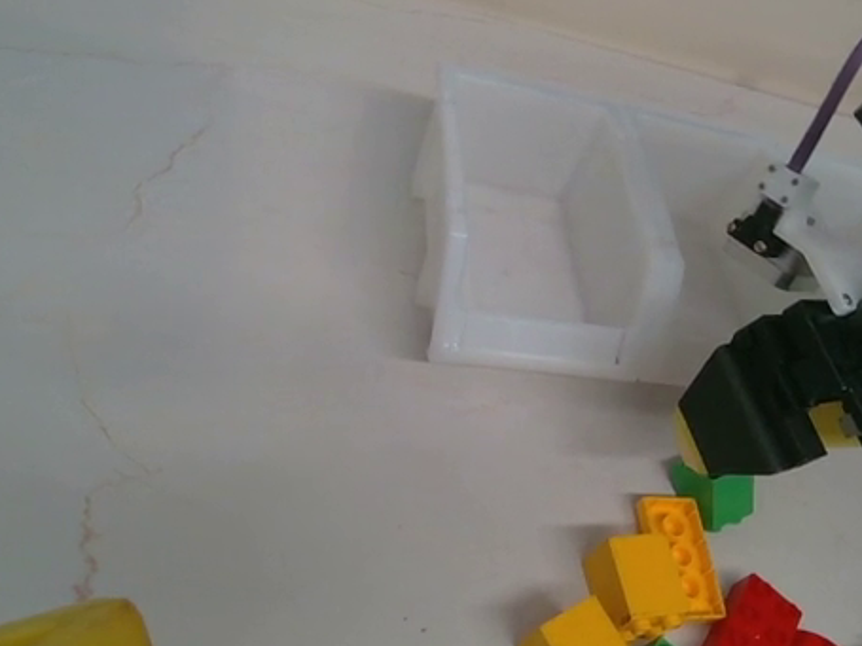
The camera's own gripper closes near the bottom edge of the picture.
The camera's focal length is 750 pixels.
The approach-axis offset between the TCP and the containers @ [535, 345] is 11.2 inches.
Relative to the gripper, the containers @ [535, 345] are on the right.
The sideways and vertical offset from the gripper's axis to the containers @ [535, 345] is 0.4 inches to the right and 3.6 inches down.
